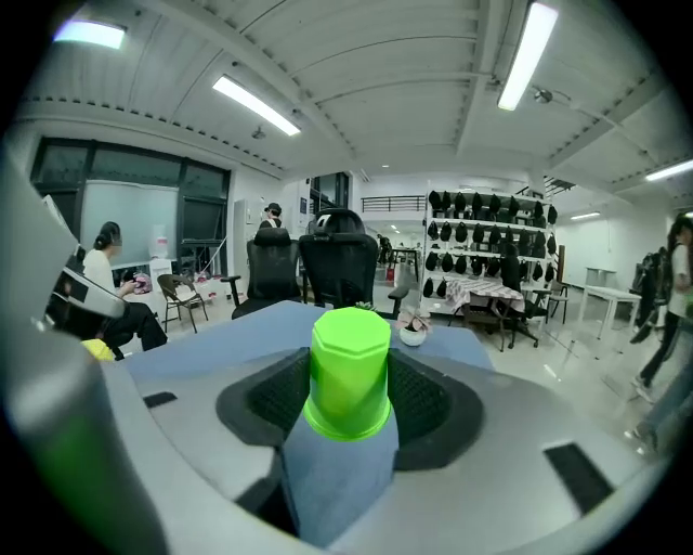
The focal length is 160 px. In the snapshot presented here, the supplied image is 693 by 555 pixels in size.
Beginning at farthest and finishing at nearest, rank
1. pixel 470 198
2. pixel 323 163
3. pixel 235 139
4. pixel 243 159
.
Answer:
pixel 323 163
pixel 243 159
pixel 235 139
pixel 470 198

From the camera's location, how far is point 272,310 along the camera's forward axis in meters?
0.556

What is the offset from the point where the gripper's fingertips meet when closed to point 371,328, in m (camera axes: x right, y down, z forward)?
(0.020, -0.017, -0.009)

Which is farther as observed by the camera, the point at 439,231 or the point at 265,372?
the point at 439,231

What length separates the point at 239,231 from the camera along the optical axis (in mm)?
2620

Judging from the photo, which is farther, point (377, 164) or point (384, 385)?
point (377, 164)

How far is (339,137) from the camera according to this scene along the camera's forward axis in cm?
225.0

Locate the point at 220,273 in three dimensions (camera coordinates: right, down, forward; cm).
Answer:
(-263.0, 5.5, 280.5)

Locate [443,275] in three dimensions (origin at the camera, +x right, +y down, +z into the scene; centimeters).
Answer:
(126.8, 6.6, 205.0)

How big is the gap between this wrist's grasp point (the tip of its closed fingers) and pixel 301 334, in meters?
0.354

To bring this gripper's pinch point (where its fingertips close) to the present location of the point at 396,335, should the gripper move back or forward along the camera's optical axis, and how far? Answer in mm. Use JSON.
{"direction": "forward", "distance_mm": 310}

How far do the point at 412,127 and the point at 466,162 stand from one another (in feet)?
4.105

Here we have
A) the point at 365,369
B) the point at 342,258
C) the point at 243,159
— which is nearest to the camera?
the point at 365,369

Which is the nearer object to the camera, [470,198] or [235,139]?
[470,198]

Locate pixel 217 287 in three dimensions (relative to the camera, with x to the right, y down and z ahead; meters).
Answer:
(-2.333, 0.295, 2.397)

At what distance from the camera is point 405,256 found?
573.3cm

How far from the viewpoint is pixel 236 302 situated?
114.1cm

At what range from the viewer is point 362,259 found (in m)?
0.755

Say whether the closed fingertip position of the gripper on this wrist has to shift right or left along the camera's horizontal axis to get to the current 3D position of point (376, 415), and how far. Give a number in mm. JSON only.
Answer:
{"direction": "right", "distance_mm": 25}

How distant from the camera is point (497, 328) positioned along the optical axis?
172.6 centimetres

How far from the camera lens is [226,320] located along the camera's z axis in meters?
1.877

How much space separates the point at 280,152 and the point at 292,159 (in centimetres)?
37.2

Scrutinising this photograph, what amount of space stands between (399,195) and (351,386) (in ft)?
25.620

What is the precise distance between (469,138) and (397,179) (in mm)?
5050

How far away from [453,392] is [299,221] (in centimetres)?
489.3

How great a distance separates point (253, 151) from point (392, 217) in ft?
19.729

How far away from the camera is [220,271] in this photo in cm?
280.3
